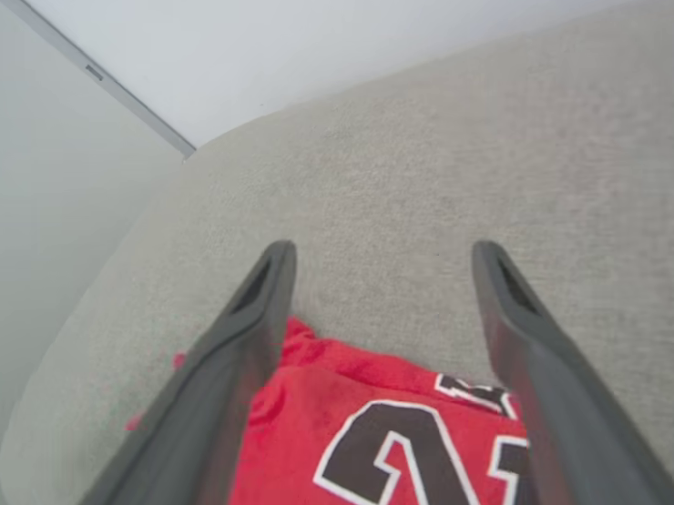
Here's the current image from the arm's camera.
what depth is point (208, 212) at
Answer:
48.7 cm
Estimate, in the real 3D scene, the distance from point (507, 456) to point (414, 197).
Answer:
17.3 cm
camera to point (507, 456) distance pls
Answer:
14.8 cm
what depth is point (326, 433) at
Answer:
17.7 cm
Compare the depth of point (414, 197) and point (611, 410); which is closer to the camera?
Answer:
point (611, 410)
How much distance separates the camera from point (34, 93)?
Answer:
93.1 cm
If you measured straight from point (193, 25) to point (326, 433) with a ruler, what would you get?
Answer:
76.5 cm
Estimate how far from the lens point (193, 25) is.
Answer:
74.9 cm
